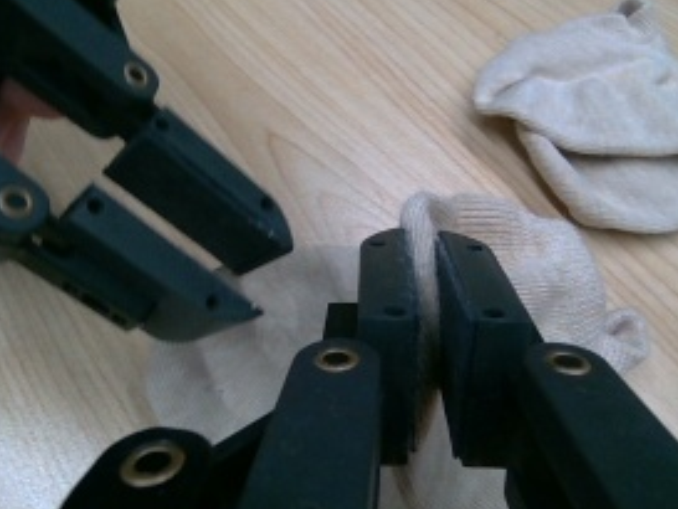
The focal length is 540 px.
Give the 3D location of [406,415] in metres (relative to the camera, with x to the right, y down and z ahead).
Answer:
(0.010, 0.023, 0.075)

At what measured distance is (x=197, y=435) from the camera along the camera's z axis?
0.06 m

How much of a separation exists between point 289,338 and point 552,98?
0.407 feet

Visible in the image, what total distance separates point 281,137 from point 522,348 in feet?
0.44

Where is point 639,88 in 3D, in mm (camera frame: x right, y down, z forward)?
(105, -58, 181)

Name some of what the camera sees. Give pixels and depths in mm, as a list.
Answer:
- beige sock (547,269): 102 mm
- table (373,73): 206 mm

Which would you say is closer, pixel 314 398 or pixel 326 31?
pixel 314 398

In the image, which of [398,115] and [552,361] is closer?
[552,361]

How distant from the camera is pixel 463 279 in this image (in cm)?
8.1

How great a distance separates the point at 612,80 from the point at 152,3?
0.590 ft

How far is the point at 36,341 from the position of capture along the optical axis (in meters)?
0.14

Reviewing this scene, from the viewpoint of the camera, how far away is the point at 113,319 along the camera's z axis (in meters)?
0.11

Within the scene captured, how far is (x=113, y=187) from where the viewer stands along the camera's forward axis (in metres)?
0.17

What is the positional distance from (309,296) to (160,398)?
0.04 metres

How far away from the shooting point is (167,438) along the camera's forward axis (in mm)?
62

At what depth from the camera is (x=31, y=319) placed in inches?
5.72

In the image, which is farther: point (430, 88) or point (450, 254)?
point (430, 88)

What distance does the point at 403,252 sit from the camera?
0.308 feet
